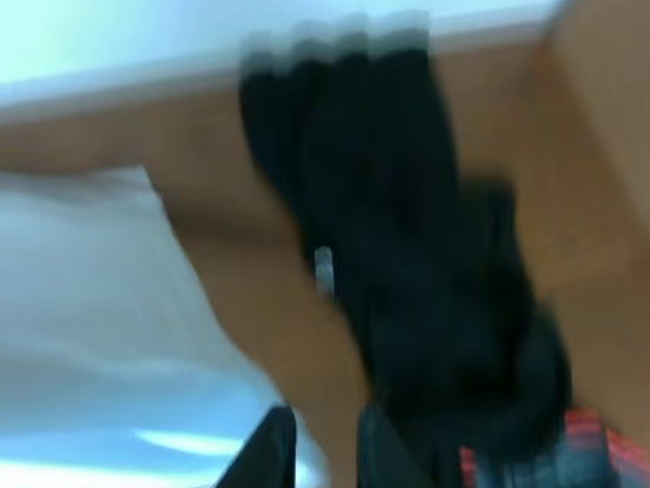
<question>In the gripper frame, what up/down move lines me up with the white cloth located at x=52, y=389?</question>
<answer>Down: 192 millimetres</answer>
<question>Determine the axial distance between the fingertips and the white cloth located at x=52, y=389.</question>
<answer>248 millimetres</answer>
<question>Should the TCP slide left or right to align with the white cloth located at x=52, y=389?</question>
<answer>Left</answer>
